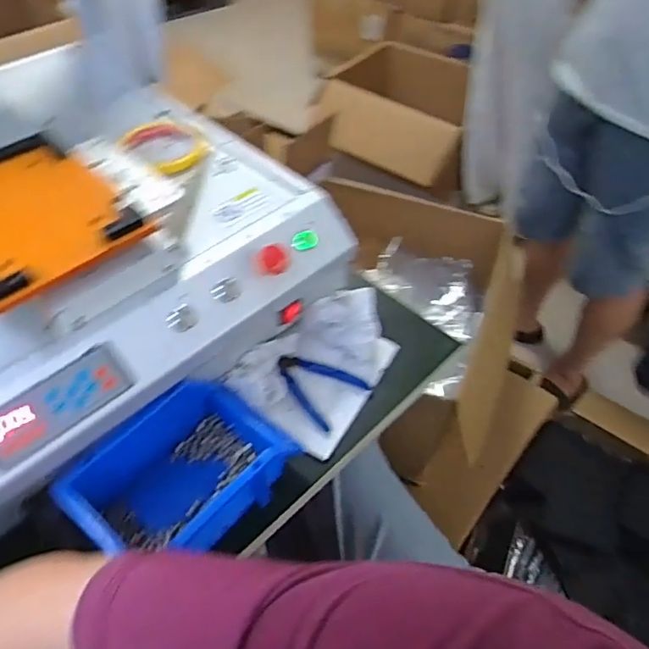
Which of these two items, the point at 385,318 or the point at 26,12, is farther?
the point at 26,12

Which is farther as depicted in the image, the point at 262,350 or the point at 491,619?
the point at 262,350

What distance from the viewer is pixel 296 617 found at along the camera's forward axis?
0.749 feet

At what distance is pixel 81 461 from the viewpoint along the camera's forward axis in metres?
0.45

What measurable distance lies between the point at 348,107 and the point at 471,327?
1.50m

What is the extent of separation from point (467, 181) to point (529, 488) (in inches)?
55.06

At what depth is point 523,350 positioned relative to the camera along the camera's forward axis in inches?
64.23

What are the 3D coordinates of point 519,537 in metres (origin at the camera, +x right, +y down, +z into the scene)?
(0.374, 0.408, 1.028)

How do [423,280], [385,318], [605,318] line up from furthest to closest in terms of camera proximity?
[605,318] > [423,280] > [385,318]

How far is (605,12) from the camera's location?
2.932 ft

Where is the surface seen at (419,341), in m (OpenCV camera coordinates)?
(0.114, 0.021, 0.643)

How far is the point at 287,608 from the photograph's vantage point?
23.3 centimetres

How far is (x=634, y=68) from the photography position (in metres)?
0.89

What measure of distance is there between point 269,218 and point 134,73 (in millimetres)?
371

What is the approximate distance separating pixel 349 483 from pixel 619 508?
2.133 feet

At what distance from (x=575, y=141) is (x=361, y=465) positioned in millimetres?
746

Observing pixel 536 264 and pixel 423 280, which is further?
pixel 536 264

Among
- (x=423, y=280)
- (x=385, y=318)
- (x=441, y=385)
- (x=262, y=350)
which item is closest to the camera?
(x=262, y=350)

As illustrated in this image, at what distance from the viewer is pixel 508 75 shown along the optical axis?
65.06 inches

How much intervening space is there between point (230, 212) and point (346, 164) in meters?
1.64

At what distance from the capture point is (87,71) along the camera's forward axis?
2.418ft

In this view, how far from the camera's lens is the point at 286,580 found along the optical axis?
251mm

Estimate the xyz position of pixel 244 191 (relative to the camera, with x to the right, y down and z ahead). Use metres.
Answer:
(-0.086, -0.143, 0.576)
